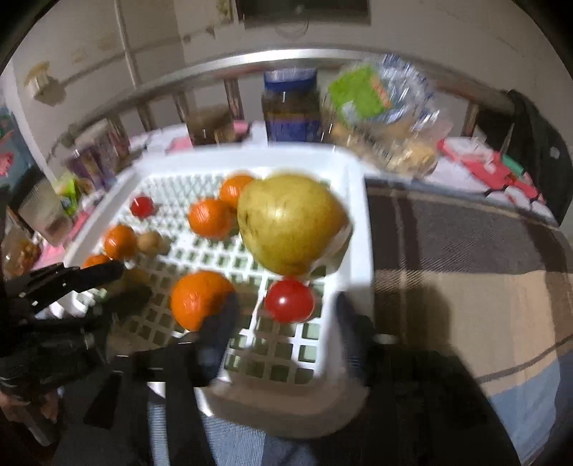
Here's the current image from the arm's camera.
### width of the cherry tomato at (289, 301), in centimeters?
3.0

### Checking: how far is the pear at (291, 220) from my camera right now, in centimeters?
11.0

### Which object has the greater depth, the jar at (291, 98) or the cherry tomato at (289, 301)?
jar

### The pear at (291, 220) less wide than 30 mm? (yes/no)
no

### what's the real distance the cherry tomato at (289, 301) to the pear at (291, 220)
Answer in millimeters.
48

